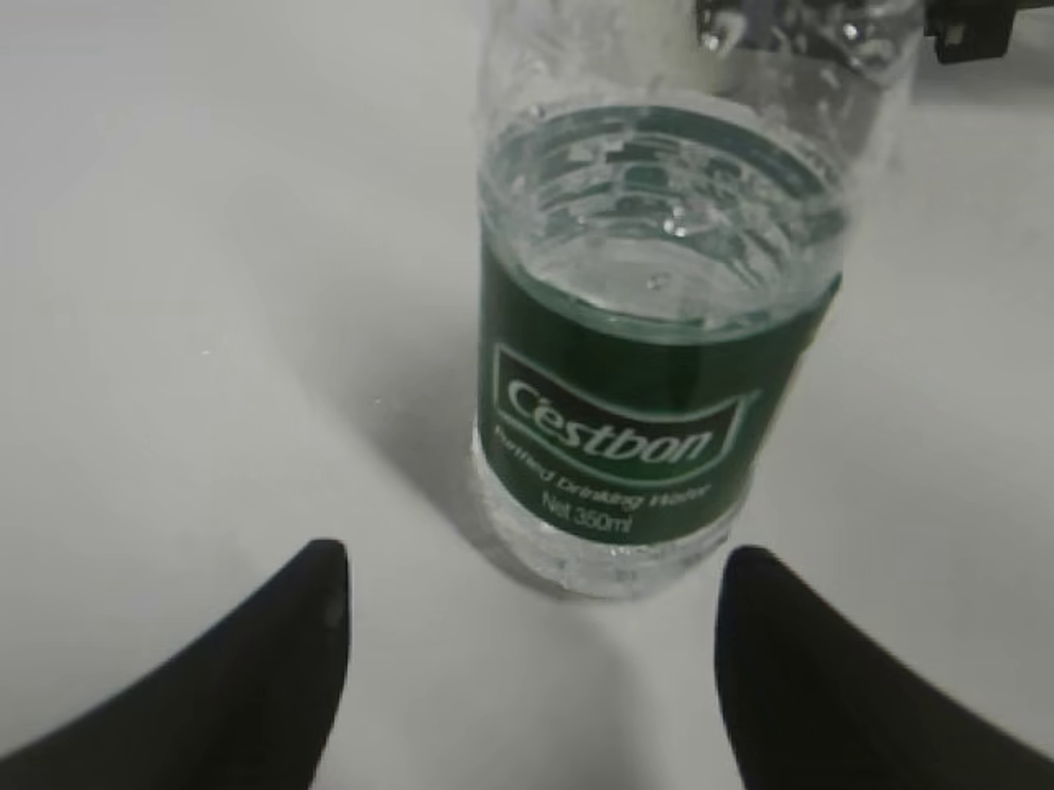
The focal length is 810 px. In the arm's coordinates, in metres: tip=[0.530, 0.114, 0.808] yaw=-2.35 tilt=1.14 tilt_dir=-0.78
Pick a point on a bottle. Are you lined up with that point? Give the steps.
Bottle: at (634, 377)
Going straight down, the gripper lands at: (538, 705)
Gap right in the image ≈ 0.013 m
Gap up in the image ≈ 0.018 m
Image right, in the arm's axes = (cos(yaw), sin(yaw)) = (cos(-2.35), sin(-2.35)) = (-0.703, -0.711)
Image up, in the arm's axes = (-sin(yaw), cos(yaw)) = (0.711, -0.703)
Move = gap right × image right + gap up × image up = 0.013 × (-0.703, -0.711) + 0.018 × (0.711, -0.703) = (0.004, -0.022) m
New position = tip + move = (0.530, 0.114) + (0.004, -0.022) = (0.534, 0.092) m
Distance to move = √(0.004² + (-0.022)²) = 0.022 m
Lined up (within 0.02 m)? 0.022 ≥ 0.02, so no
